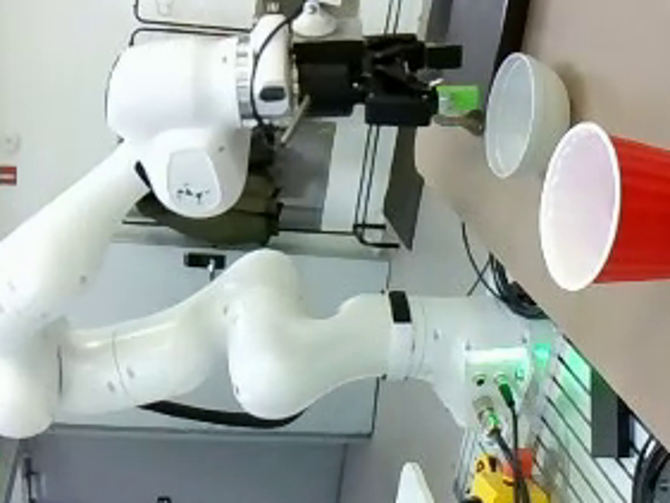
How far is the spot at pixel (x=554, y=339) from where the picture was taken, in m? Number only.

1.038

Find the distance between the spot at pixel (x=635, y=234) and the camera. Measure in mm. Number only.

446

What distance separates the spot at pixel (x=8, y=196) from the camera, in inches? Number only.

177.2

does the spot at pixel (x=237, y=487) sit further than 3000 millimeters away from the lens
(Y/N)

Y.

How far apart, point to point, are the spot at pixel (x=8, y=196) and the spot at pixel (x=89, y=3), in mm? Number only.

1115

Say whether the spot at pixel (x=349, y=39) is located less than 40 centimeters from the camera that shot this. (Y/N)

N.

